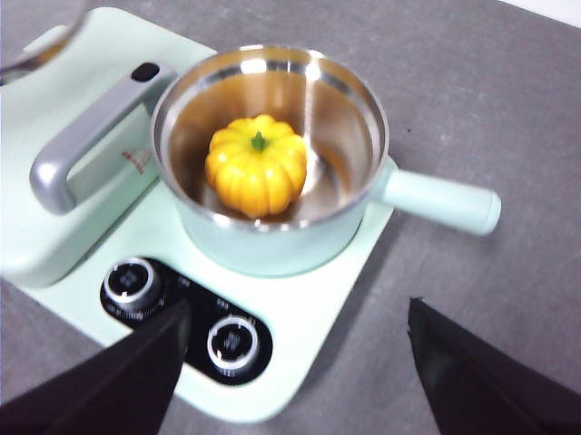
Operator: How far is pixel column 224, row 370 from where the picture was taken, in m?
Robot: 0.266m
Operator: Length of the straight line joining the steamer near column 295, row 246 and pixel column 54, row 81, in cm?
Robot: 26.1cm
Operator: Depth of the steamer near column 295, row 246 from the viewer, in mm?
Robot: 262mm
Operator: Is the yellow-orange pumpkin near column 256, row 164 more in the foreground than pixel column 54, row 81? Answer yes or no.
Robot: Yes
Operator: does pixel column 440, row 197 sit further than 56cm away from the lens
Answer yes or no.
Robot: No
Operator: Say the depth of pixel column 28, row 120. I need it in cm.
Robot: 32.7cm
